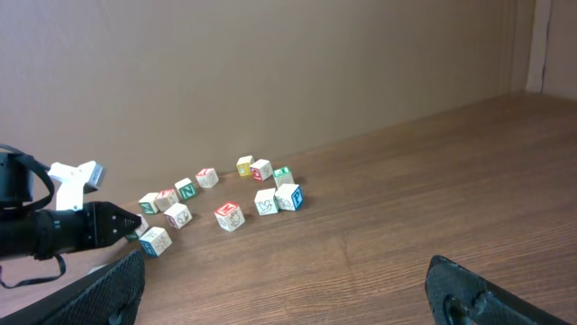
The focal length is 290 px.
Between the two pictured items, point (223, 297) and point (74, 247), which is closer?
point (223, 297)

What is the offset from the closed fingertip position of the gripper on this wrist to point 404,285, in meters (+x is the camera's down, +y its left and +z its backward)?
(0.086, -0.116, -0.190)

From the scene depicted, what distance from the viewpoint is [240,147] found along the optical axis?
2.061 ft

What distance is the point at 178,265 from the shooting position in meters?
0.406

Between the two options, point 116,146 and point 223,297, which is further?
point 116,146

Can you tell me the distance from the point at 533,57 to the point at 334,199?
51.9 cm

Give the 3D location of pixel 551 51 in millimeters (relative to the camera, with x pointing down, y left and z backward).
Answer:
(-207, -498, -543)

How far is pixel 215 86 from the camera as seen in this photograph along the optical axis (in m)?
0.569

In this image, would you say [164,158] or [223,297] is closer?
[223,297]

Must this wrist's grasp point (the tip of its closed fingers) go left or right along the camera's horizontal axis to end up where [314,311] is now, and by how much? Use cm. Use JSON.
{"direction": "right", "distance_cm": 2.8}

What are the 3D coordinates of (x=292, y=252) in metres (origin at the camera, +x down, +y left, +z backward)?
(0.114, -0.009, -0.369)

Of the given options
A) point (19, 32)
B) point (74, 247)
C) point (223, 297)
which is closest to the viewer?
point (223, 297)

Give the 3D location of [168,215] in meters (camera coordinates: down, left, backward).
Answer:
(0.089, 0.196, -0.486)

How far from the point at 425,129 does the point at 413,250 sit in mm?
329

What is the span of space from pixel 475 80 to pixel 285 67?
0.399 metres

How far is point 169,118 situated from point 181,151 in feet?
0.241

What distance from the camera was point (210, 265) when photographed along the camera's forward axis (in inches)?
15.32

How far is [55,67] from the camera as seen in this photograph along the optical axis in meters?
0.531

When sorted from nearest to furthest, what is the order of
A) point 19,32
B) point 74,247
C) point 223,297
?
point 223,297
point 74,247
point 19,32

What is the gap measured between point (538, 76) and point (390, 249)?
21.06 inches

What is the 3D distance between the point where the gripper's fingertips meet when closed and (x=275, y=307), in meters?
0.239

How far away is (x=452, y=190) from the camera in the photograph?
0.392 m

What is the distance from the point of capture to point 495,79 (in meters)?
0.607

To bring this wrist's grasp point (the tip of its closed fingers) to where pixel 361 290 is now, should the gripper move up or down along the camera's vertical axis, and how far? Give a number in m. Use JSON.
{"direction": "down", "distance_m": 0.095}

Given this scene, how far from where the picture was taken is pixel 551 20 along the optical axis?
0.527 metres

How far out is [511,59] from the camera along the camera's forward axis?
1.937ft

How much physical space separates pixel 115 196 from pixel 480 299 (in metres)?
0.723
